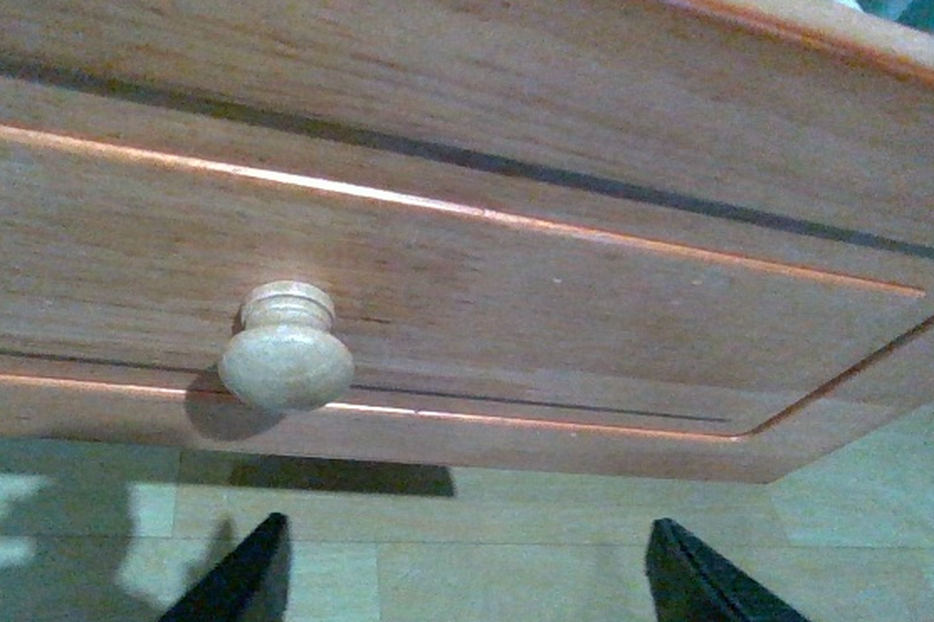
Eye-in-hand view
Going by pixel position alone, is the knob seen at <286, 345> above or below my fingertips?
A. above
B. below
A. above
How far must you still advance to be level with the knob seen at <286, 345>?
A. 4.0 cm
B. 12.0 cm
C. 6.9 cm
A. 4.0 cm
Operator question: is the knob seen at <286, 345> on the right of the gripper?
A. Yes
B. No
B. No
